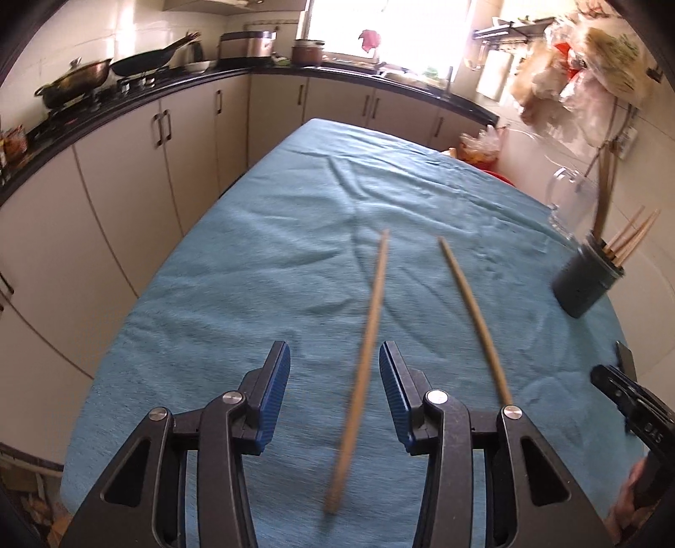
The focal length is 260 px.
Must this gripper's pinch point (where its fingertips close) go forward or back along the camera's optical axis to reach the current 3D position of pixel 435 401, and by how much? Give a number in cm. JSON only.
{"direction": "back", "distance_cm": 5.6}

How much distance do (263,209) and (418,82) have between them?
1.533 m

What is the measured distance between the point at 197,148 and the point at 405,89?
1091 mm

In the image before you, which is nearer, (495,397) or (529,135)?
(495,397)

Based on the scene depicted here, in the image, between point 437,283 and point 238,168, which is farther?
point 238,168

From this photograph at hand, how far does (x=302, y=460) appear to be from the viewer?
0.382 feet

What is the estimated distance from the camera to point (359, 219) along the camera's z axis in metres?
0.266

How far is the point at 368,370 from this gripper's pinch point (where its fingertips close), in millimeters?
44

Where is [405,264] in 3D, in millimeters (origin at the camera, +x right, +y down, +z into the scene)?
(65, -15, 235)

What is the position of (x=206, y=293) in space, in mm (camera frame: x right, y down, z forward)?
(-94, 9, 173)

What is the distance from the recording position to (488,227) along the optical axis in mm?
326

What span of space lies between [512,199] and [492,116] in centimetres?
113.7

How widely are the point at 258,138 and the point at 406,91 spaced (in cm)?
93.5

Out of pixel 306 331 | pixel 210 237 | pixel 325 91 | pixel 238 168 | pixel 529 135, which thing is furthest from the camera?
pixel 238 168

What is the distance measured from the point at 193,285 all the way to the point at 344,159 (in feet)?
0.960

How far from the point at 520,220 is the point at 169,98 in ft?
3.708

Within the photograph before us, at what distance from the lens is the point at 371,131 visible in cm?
50.1

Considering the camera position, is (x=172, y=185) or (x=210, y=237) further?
(x=172, y=185)

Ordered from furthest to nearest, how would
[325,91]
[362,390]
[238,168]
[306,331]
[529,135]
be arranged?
[238,168]
[325,91]
[529,135]
[306,331]
[362,390]

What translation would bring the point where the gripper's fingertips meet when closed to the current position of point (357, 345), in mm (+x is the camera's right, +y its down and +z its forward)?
(15, 9, 42)

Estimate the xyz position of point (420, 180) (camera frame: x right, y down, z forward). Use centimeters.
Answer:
(13.4, -15.9, 37.1)

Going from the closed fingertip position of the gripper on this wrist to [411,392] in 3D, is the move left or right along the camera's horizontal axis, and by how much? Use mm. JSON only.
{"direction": "right", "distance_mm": 26}

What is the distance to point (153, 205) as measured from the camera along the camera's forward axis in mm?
800

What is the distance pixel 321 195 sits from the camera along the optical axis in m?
0.284

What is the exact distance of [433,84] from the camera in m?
1.379

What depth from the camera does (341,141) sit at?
0.423 meters

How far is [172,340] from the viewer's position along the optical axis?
0.144 meters
